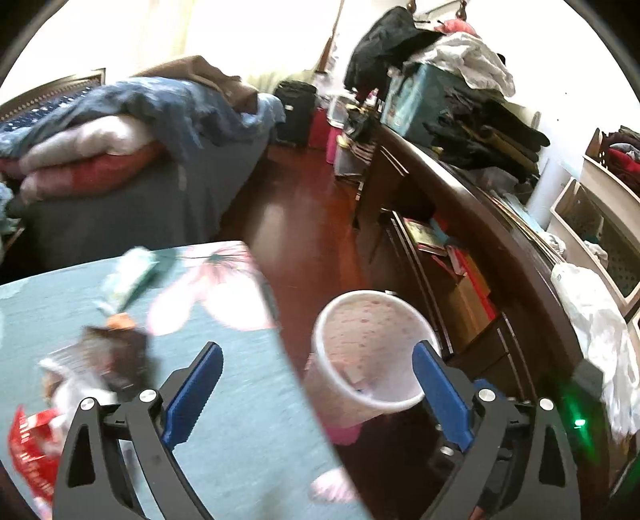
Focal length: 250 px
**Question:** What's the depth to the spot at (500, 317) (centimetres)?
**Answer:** 33.2 centimetres.

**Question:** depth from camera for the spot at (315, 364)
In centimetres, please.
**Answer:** 38.2 centimetres.

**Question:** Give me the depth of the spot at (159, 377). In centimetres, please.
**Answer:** 18.1 centimetres.

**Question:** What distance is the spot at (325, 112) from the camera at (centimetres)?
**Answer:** 215.7 centimetres.

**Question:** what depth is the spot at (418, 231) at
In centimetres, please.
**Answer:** 78.6 centimetres.

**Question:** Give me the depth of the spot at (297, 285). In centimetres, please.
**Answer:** 103.5 centimetres.

